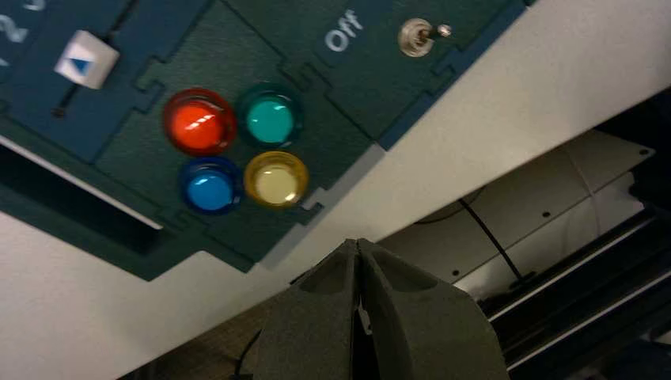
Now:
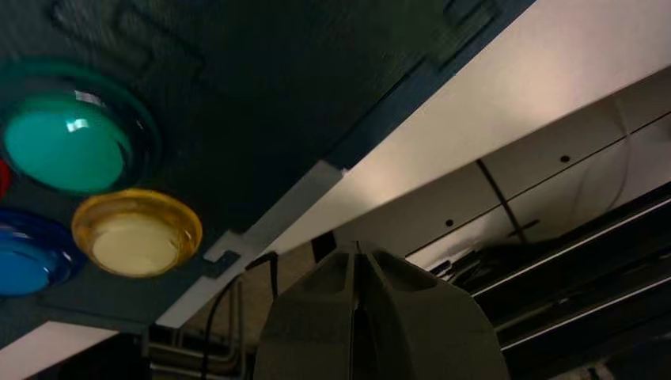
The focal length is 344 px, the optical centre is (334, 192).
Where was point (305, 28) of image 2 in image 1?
[372, 75]
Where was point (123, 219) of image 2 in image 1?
[275, 166]
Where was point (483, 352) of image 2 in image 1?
on the gripper
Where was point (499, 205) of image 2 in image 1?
[498, 254]
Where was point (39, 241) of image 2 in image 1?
[230, 178]
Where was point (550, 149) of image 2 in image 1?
[533, 206]
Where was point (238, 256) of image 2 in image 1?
[322, 206]
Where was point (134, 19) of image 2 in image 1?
[307, 69]
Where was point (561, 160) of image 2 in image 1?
[543, 215]
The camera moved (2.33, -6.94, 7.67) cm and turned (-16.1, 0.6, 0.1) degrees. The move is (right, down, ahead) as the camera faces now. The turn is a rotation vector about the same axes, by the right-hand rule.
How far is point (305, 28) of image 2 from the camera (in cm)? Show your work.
In image 1: (372, 75)
Lens distortion: small
Without the rotation = (372, 75) rotated by (16.1, -0.6, -0.1) degrees = (374, -48)
Parallax in y = -48 - 28 = -76 px
Pixels from centre = -48 - 192 = -240 px
Depth = (focal length × move down - pixels from centre × move ahead) / parallax = (344 × (-6.94) - (-240) × 7.67) / (-76) = (-2387.36 - (-1840.8)) / (-76) = -546.56 / (-76) = 7.2 cm
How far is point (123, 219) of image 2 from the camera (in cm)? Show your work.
In image 1: (275, 166)
Lens distortion: small
Without the rotation = (275, 166) rotated by (16.1, -0.6, -0.1) degrees = (267, 64)
Parallax in y = 64 - 219 = -155 px
Pixels from centre = 64 - 192 = -128 px
Depth = (focal length × move down - pixels from centre × move ahead) / parallax = (344 × (-6.94) - (-128) × 7.67) / (-155) = (-2387.36 - (-981.76)) / (-155) = -1405.6 / (-155) = 9.1 cm
